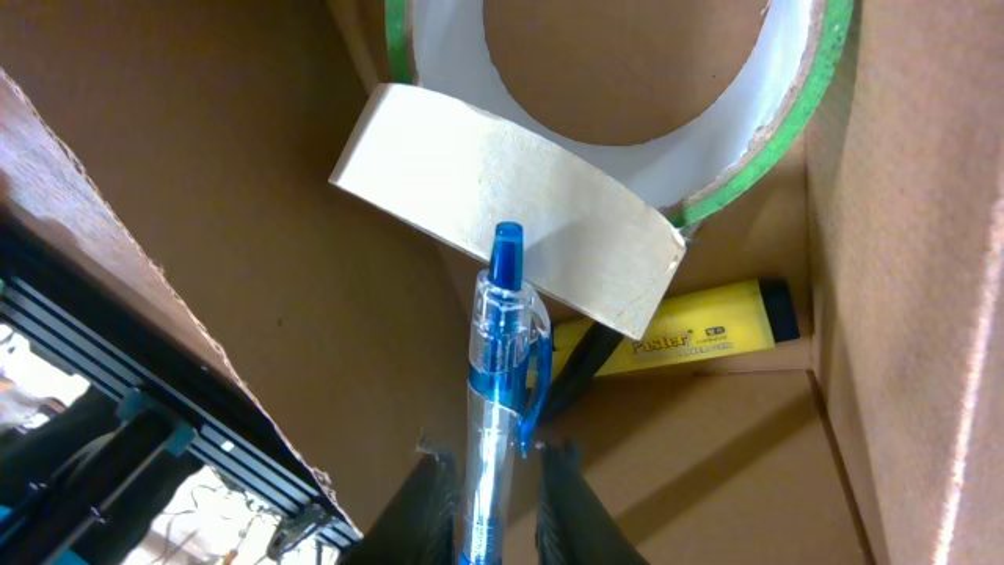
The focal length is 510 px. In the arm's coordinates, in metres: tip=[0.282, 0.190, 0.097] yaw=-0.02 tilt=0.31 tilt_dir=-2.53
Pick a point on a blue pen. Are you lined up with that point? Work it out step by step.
Blue pen: pixel (510, 322)
Where the gripper would land: (574, 210)
Gap right in the picture ≈ -0.001 m
Gap up in the picture ≈ 0.026 m, after correcting for the viewing angle (in raw pixels, the point is below the landing spot)
Picture right, in the arm's axes = (cos(yaw), sin(yaw)) = (cos(-0.02), sin(-0.02)) = (1.000, -0.020)
Picture up, in the arm's axes = (-sin(yaw), cos(yaw)) = (0.020, 1.000)
Move = gap right * picture right + gap up * picture up = -0.001 * (1.000, -0.020) + 0.026 * (0.020, 1.000) = (0.000, 0.026) m
New position = tip + move = (0.282, 0.190) + (0.000, 0.026) = (0.282, 0.216) m
Length of the move = sqrt(0.000^2 + 0.026^2) = 0.026 m
Lined up (within 0.02 m)? 0.026 >= 0.02, so no
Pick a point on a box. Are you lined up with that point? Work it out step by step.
Box: pixel (807, 452)
Where the gripper would land: (574, 210)
Gap right in the picture ≈ 0.081 m
Gap up in the picture ≈ -0.047 m
Picture right, in the arm's axes = (cos(yaw), sin(yaw)) = (cos(-0.02), sin(-0.02)) = (1.000, -0.020)
Picture up, in the arm's axes = (-sin(yaw), cos(yaw)) = (0.020, 1.000)
Move = gap right * picture right + gap up * picture up = 0.081 * (1.000, -0.020) + (-0.047) * (0.020, 1.000) = (0.080, -0.049) m
New position = tip + move = (0.282, 0.190) + (0.080, -0.049) = (0.362, 0.141) m
Length of the move = sqrt(0.080^2 + (-0.049)^2) = 0.094 m
Lined up (within 0.02 m)? 0.094 >= 0.02, so no
